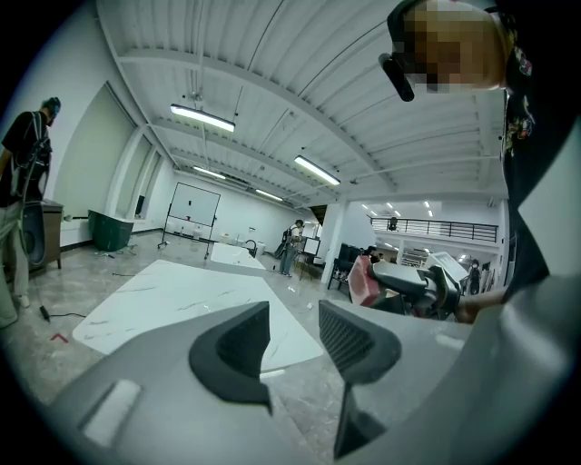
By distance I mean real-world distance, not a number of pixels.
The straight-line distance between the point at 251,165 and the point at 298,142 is 2.09 meters.
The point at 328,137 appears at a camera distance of 2.12 meters.
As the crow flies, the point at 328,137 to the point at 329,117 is 0.46 meters.
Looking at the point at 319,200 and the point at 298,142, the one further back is the point at 319,200.
